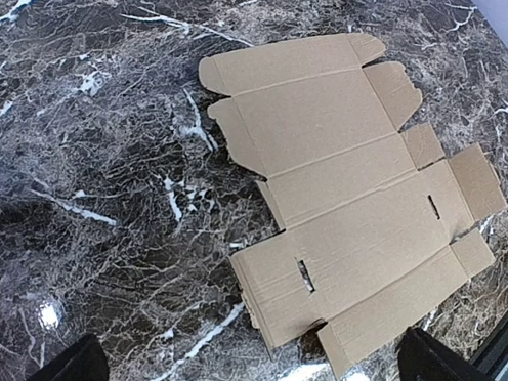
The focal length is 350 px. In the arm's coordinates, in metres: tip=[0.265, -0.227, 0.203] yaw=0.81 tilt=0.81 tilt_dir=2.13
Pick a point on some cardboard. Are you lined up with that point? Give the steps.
Cardboard: pixel (376, 214)
Spot straight below the gripper: (193, 318)
Offset right in the image: about 0.179 m
Offset up in the image: about 0.093 m
Image right, in the arm's axes = (cos(yaw), sin(yaw)) = (cos(0.81), sin(0.81)) = (0.689, 0.724)
Image up, in the arm's axes = (-sin(yaw), cos(yaw)) = (-0.724, 0.689)
Move = offset right * image right + offset up * image up = 0.179 * (0.689, 0.724) + 0.093 * (-0.724, 0.689) = (0.056, 0.194) m
Target = tip + move = (0.265, -0.227) + (0.056, 0.194) = (0.321, -0.033) m
Distance to move = sqrt(0.056^2 + 0.194^2) = 0.202 m
Lined up (within 0.02 m)? 0.202 >= 0.02, so no
